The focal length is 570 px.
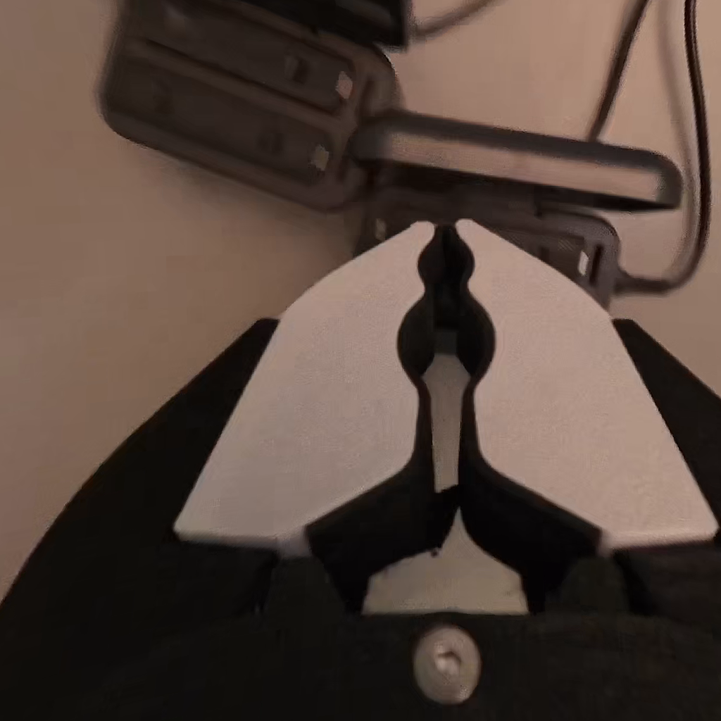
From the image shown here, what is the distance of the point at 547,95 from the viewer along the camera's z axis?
182 millimetres

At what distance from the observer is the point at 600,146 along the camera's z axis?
0.110 metres

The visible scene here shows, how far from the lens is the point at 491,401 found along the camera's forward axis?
0.080 m

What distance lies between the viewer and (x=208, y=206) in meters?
0.214

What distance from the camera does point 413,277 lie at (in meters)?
0.105

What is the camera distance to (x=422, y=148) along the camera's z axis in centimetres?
11.2

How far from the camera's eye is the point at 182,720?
0.054m
